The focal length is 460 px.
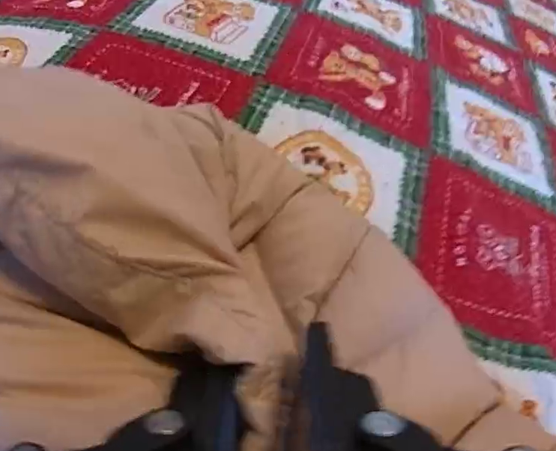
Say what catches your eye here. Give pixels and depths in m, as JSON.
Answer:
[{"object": "jacket", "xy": [25, 232], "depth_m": 0.103}]

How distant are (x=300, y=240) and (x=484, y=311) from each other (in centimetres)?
9.6

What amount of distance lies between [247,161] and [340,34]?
0.175 metres

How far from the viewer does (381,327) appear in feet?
0.454

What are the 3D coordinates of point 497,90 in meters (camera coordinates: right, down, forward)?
(0.159, -0.097, 0.295)

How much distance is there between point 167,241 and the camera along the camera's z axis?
11.2cm

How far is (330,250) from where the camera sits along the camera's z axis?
14.6cm

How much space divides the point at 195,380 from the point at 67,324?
1.59 inches

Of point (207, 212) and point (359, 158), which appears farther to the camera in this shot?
point (359, 158)

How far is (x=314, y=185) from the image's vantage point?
160mm

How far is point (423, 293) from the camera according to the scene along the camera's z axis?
0.495 feet

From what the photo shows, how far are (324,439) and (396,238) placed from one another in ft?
0.425

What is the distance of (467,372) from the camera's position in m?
0.139

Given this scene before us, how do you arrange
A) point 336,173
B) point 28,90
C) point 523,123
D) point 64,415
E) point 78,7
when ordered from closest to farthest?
point 64,415, point 28,90, point 336,173, point 78,7, point 523,123

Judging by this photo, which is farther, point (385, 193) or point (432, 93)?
point (432, 93)

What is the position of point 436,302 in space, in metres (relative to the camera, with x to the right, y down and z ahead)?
(0.055, 0.027, 0.152)

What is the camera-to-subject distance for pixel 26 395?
3.73 inches

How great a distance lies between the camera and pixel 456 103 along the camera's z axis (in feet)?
0.883
